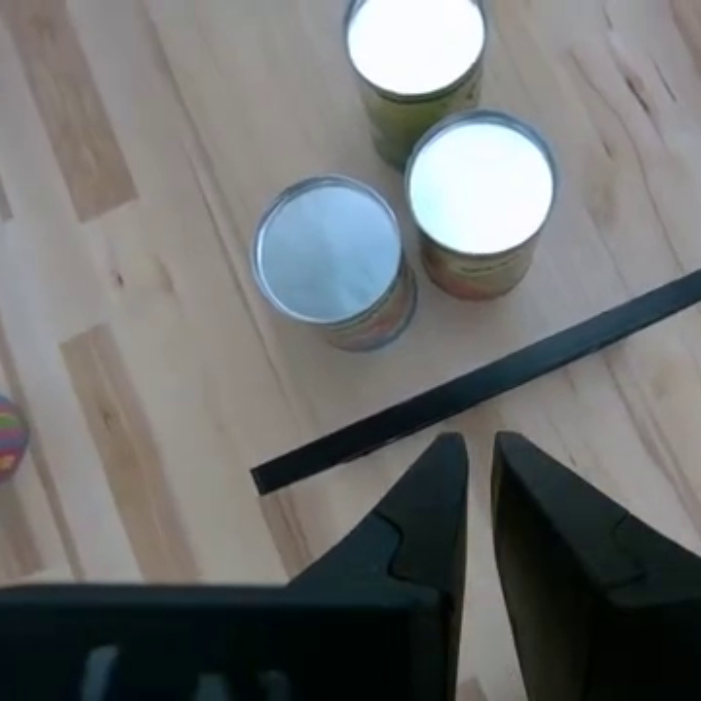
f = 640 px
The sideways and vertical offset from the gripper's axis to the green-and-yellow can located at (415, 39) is 1.4 centimetres to the left and 8.9 centimetres up.
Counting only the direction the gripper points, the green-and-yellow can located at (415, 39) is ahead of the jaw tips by 23.0 centimetres.
